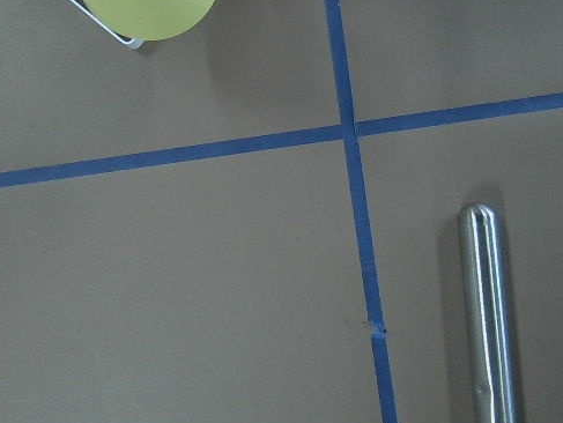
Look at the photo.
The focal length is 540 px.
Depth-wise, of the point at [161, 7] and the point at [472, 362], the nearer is the point at [161, 7].
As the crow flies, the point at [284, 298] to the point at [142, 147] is 14.0 cm.
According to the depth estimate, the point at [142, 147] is 36.1 cm from the camera.
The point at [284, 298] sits 36.4 cm from the camera.
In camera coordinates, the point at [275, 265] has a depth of 36.3 cm.
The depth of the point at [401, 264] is 36.0 cm.
